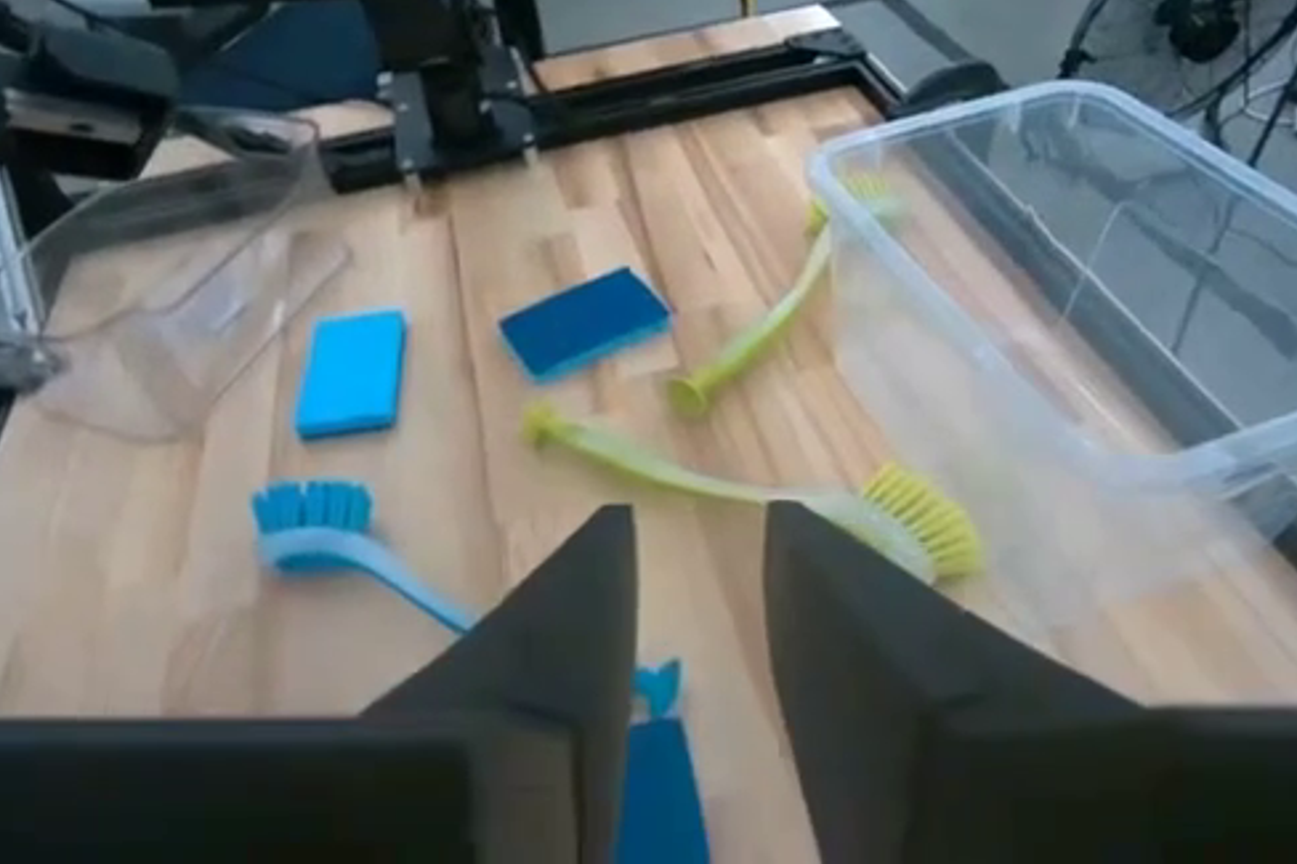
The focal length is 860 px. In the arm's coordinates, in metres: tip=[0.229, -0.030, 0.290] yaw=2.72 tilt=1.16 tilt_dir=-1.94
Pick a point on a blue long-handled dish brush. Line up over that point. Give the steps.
Blue long-handled dish brush: pixel (314, 514)
Spot straight below the gripper: below the picture
Error right in the picture ≈ -0.215 m
Error up in the picture ≈ 0.230 m
Picture right, in the arm's axes = (cos(yaw), sin(yaw)) = (cos(2.72), sin(2.72)) = (-0.912, 0.409)
Picture up, in the arm's axes = (-sin(yaw), cos(yaw)) = (-0.409, -0.912)
Move = error right · picture right + error up · picture up = -0.215 · (-0.912, 0.409) + 0.230 · (-0.409, -0.912) = (0.102, -0.298) m
Target = tip + move = (0.229, -0.030) + (0.102, -0.298) = (0.331, -0.328) m
Distance to move = √(0.102² + (-0.298)²) = 0.315 m
Lined up before moving (within 0.02 m)? 0.315 ≥ 0.02, so no
